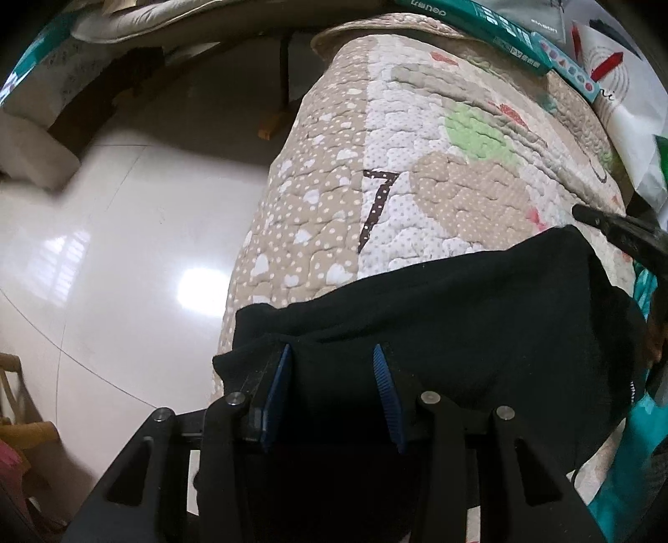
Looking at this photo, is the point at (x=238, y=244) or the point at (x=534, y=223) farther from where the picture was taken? The point at (x=238, y=244), by depth.
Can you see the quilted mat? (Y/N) Y
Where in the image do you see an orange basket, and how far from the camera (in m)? There isn't an orange basket in this view.
